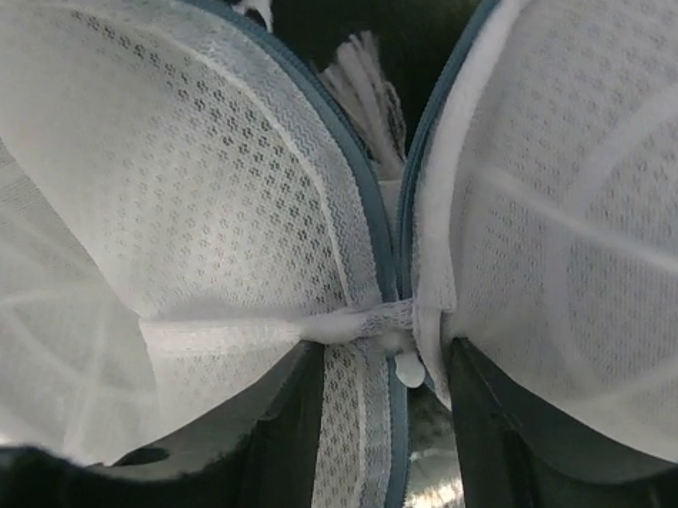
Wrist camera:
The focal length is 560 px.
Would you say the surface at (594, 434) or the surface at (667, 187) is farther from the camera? The surface at (667, 187)
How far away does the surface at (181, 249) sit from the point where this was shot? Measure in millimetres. 149mm
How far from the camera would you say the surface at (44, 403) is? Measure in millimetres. 175mm
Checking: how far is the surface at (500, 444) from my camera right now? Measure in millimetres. 79mm
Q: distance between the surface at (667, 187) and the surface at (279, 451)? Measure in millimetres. 96mm
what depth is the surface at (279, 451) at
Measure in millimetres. 88mm
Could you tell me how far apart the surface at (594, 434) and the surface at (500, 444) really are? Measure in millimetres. 17mm
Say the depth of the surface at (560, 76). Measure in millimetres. 116mm
